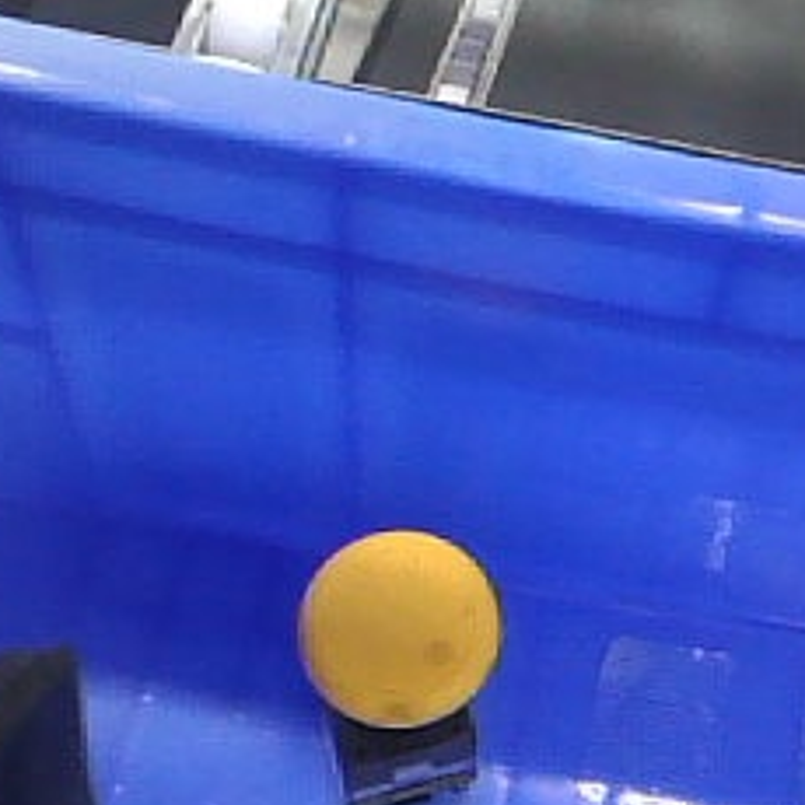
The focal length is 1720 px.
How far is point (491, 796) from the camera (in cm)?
39.4
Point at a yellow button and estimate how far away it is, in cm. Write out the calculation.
Location: (404, 614)
Edge pixels: (299, 630), (498, 630)
Span in pixels = 498 - 299 = 199 px
True span: about 3.8 cm
Distance from the camera = focal length * true span / span in pixels = 1720 * 3.8 / 199 = 32.8 cm
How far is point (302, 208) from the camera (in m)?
0.306
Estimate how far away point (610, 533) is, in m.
0.388
